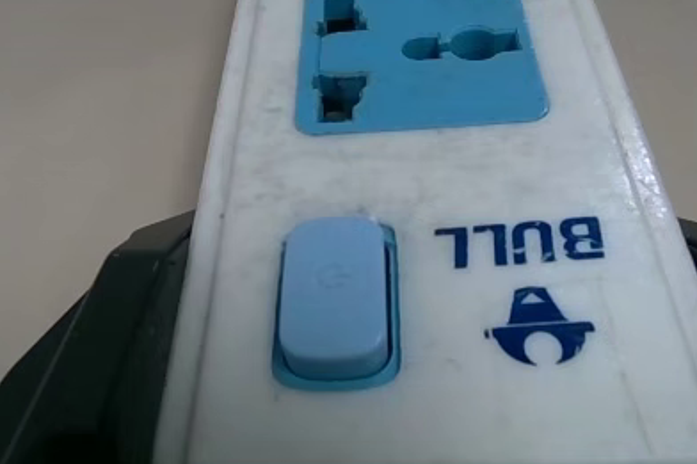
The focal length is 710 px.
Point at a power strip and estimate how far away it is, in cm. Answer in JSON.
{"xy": [448, 356], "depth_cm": 6.6}
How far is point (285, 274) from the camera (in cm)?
6.9
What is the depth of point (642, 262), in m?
0.070
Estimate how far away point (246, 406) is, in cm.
6.4
